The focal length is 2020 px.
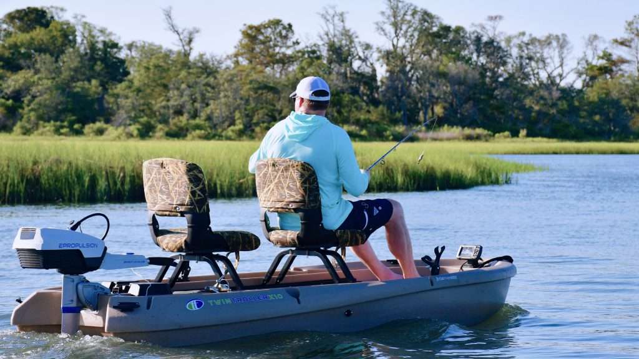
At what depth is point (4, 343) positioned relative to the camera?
1212 centimetres

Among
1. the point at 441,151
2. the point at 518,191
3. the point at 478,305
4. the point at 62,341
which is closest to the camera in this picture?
the point at 62,341

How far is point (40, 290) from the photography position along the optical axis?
1212 cm

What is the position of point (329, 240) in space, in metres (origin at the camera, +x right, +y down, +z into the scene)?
(0.06, 0.37, 12.35)

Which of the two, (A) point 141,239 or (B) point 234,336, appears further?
(A) point 141,239

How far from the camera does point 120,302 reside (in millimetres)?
11383

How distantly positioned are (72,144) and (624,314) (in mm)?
23253

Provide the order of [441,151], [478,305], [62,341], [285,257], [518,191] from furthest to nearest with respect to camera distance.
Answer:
[441,151], [518,191], [285,257], [478,305], [62,341]

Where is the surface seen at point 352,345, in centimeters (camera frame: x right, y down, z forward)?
(20, 103, 1257)

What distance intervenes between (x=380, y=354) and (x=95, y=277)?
5771mm

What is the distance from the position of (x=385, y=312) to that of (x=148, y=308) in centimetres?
208

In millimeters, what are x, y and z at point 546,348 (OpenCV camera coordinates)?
(1484, 1101, 13203)

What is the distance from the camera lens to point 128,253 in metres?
12.0

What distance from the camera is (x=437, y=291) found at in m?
13.4

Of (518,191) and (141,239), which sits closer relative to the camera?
(141,239)

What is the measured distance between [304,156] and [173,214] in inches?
34.2

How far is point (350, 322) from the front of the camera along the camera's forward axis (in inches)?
506

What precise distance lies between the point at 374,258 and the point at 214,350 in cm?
170

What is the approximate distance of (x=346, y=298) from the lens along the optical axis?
12602 millimetres

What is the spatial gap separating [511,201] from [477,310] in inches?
827

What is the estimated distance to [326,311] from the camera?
1254 cm

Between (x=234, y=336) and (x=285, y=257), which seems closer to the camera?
(x=234, y=336)

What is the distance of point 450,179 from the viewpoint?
40.3 meters
